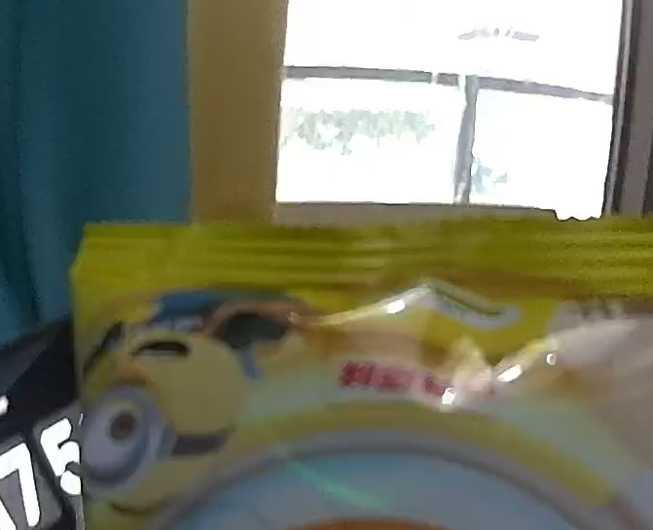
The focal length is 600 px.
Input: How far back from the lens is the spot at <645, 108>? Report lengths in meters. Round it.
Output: 0.50 m
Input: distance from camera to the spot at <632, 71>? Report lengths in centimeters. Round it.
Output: 51 cm
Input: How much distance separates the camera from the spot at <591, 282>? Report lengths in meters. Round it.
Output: 0.06 m
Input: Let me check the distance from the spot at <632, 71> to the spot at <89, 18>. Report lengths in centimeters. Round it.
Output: 48 cm
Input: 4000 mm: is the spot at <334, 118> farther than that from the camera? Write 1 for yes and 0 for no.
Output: 0
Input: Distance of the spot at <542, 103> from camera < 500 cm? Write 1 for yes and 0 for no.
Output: 1
